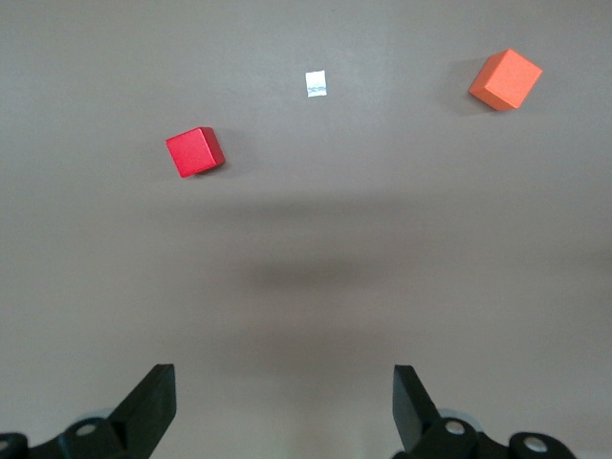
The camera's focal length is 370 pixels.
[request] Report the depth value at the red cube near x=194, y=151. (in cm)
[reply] 45.2 cm
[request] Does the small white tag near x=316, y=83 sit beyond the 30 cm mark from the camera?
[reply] Yes
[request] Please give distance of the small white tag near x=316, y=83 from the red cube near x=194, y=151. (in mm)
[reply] 178 mm
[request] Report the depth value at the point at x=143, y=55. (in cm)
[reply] 46.8 cm
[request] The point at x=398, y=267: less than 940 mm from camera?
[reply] Yes
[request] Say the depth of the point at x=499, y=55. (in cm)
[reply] 43.2 cm
